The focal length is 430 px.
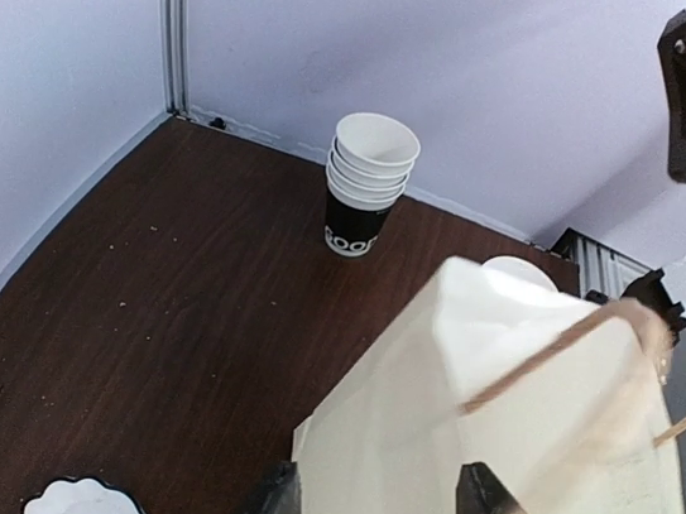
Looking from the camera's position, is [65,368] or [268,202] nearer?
[65,368]

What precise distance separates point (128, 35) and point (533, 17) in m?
0.551

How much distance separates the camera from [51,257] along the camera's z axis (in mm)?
448

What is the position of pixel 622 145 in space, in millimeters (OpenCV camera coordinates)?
(394, -161, 501)

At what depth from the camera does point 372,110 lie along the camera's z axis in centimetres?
60.7

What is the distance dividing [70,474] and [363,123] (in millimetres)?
463

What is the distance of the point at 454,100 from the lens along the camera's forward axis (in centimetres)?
55.2

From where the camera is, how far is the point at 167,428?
35.9 cm

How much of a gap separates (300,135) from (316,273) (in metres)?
0.284

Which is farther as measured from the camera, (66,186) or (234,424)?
(66,186)

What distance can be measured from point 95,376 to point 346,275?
12.06 inches

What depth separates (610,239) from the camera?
2.022ft

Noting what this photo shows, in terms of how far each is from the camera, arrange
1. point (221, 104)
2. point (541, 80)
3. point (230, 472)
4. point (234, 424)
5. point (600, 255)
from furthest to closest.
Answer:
point (221, 104) > point (600, 255) > point (541, 80) > point (234, 424) > point (230, 472)

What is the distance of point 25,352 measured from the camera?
0.369 m

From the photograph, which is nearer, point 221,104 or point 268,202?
point 268,202

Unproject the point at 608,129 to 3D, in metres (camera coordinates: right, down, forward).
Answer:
(0.366, -0.180, 0.493)

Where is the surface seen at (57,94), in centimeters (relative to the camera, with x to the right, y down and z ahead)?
(-36.6, -20.6, 43.3)

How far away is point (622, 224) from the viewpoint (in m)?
0.587

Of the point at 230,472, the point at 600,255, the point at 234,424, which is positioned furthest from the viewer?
the point at 600,255

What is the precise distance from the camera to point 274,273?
49.2cm

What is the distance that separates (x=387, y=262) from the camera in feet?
1.737

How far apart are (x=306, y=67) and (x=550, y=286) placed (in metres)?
0.454

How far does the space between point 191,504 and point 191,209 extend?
1.173 feet
